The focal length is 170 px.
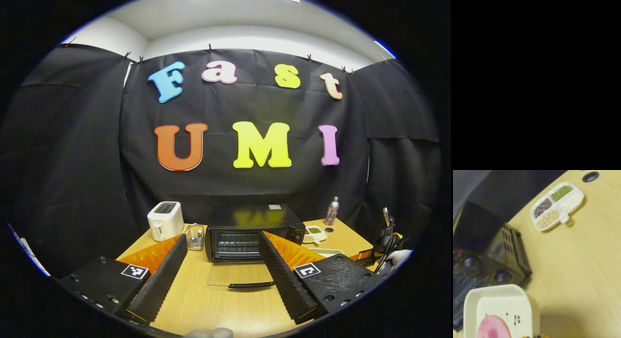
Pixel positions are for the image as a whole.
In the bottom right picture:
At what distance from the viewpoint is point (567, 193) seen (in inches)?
16.32

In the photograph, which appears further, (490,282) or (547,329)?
(490,282)

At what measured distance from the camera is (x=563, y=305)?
0.905 ft

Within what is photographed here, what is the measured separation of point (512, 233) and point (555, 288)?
22.8 centimetres

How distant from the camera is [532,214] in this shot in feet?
1.586

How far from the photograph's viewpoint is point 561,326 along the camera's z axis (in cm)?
25.6

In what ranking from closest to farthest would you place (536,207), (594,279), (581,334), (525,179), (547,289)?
(581,334) → (594,279) → (547,289) → (536,207) → (525,179)

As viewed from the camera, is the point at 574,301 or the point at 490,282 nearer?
the point at 574,301

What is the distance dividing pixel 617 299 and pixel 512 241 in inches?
11.52

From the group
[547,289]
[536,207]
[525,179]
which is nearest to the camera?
[547,289]

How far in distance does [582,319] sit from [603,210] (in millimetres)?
242

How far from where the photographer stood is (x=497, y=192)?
1.993 ft

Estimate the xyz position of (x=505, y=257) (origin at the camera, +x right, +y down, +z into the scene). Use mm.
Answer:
(-63, 8, 338)

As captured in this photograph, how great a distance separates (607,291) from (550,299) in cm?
11.2

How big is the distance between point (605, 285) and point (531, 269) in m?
0.188

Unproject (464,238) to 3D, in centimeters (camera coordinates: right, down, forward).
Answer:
(-13.2, -3.4, 28.6)

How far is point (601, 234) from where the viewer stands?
0.973ft

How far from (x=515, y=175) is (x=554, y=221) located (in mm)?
341

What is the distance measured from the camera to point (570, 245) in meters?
0.337

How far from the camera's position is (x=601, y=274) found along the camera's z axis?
10.14 inches

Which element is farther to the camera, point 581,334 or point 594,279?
point 594,279

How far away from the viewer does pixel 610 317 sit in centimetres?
21.0

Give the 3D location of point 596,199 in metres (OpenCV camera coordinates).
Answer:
(0.134, -0.143, 0.350)
